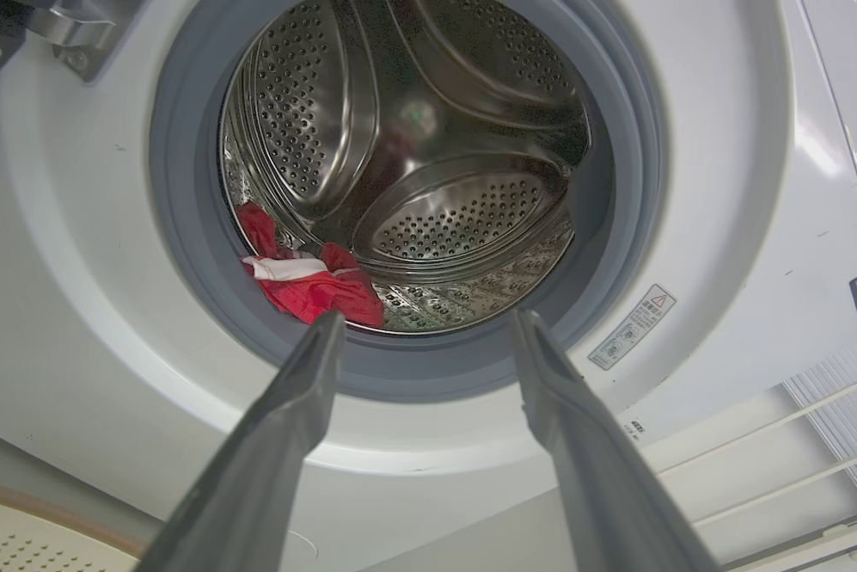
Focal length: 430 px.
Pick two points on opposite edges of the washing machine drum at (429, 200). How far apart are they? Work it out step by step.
Actual size ≈ 33.6 cm
Edges: (156, 200), (658, 200)
Apparent size = 658 - 156 = 502 px
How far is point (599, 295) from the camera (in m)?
0.32
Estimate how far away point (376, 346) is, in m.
0.42
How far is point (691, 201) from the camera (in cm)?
28.1
